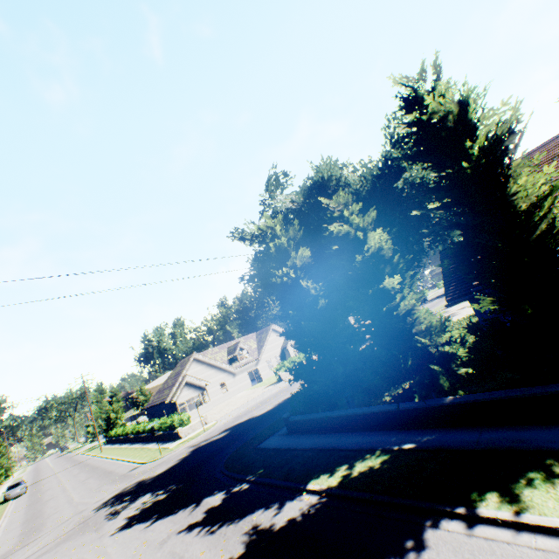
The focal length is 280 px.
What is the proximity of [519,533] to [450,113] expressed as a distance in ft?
32.4

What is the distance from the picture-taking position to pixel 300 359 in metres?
37.9

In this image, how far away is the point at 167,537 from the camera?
950 cm

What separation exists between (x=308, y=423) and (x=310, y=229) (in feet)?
33.2

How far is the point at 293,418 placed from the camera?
1385cm

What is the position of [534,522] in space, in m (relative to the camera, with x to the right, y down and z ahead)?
(4.25, 4.06, 4.66)

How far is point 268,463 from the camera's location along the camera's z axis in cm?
1165

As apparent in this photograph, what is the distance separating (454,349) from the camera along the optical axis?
934 cm

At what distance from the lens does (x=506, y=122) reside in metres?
7.66

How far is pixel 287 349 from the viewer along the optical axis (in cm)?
4822

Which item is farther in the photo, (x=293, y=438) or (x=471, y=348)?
(x=471, y=348)

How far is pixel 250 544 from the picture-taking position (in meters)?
7.34

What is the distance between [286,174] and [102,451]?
4806cm

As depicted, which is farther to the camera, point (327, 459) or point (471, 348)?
point (471, 348)

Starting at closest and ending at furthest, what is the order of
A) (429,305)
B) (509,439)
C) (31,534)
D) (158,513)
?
(509,439) → (158,513) → (31,534) → (429,305)

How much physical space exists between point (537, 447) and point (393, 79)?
437 inches

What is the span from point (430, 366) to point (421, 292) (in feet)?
9.11

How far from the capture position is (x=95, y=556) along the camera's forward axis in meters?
10.3

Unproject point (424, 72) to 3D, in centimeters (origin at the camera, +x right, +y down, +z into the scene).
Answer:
(456, -655, 882)

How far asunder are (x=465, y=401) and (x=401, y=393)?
90.7 inches

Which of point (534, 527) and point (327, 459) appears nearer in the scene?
point (534, 527)

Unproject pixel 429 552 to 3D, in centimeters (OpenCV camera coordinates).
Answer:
(271, 494, 506)

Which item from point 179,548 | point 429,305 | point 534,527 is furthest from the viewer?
point 429,305
